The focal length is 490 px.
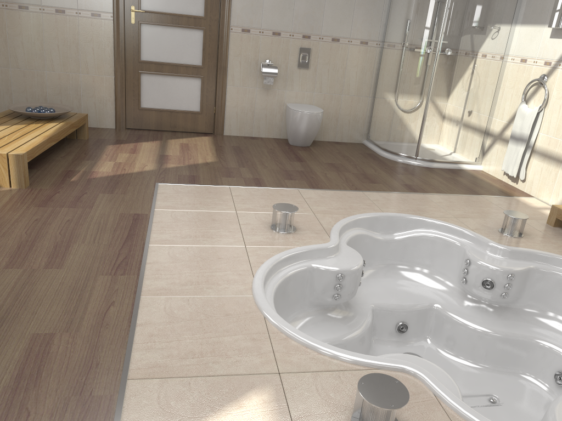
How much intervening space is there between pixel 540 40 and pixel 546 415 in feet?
10.1

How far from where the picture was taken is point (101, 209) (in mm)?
2835

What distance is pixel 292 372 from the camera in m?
1.65

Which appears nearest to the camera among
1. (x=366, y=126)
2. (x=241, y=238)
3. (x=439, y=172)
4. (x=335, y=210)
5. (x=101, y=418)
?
(x=101, y=418)

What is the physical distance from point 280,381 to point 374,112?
4.02 metres

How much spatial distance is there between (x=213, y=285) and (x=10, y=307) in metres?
0.78

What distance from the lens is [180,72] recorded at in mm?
4753

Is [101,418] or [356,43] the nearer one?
[101,418]

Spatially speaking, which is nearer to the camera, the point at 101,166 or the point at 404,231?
the point at 404,231

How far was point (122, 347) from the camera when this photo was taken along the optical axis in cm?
168

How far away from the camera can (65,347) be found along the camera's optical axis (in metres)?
1.65

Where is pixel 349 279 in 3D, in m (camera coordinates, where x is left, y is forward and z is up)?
(-0.36, 2.56, -0.36)

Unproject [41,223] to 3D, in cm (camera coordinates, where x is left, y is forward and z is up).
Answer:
(126, 257, -7)

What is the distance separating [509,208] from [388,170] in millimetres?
1080

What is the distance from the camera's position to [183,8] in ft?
15.0

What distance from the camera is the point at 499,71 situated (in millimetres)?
4406

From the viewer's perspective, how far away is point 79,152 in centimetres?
390

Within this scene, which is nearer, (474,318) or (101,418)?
(101,418)

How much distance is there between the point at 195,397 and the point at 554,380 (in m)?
2.12

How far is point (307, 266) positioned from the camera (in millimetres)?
2523

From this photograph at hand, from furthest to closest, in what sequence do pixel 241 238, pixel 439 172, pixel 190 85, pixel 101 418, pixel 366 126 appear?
pixel 366 126 → pixel 190 85 → pixel 439 172 → pixel 241 238 → pixel 101 418

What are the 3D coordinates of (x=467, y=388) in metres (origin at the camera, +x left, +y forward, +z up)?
(-1.01, 2.64, -0.97)

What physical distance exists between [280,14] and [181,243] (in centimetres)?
307
